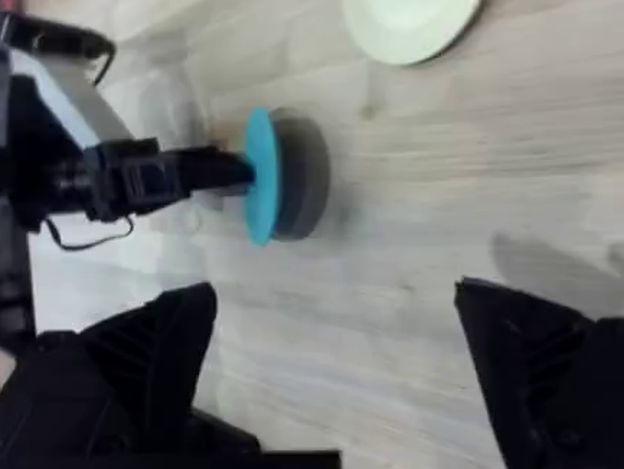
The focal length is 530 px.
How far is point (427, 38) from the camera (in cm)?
33.7
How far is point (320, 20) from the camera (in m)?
0.407
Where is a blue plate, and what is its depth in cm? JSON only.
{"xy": [263, 150], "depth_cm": 42.9}
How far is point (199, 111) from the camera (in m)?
0.531
